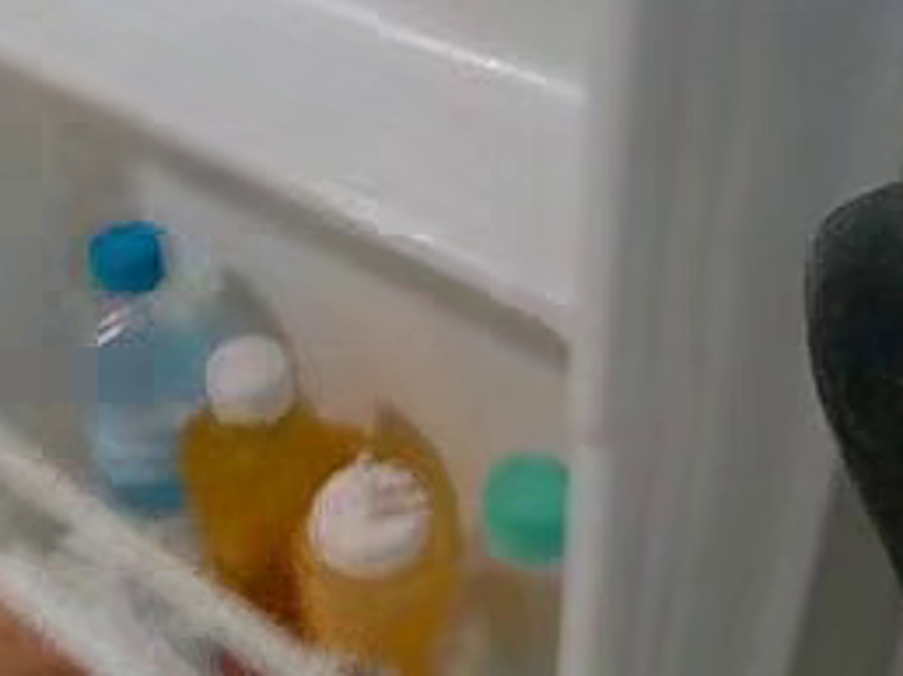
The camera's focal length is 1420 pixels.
> Which has the lower depth value, the green cap @ [526, 492] or the small bottle @ [260, 450]? Reply in plain English.
Out of the green cap @ [526, 492] and the small bottle @ [260, 450], closest to the camera is the green cap.
> Depth reading at the white cap @ [372, 509] in inches? Reply in plain English.
The depth of the white cap @ [372, 509] is 18.8 inches.
> Hey, how wide's the white cap @ [372, 509] in inches? Reply in plain English.
The true width of the white cap @ [372, 509] is 1.6 inches.
